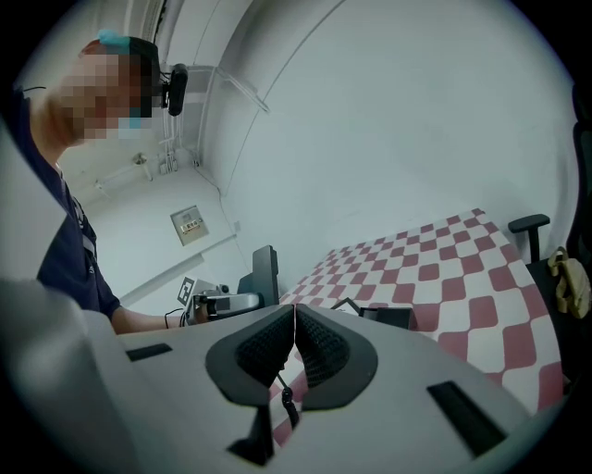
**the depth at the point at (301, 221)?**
Approximately 123.4 centimeters.

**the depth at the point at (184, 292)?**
Approximately 22.4 centimeters.

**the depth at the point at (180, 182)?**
Approximately 196.8 centimeters.

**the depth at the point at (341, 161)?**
Approximately 76.3 centimeters.

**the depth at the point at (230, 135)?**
Approximately 136.7 centimeters.

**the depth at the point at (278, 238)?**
Approximately 160.5 centimeters.

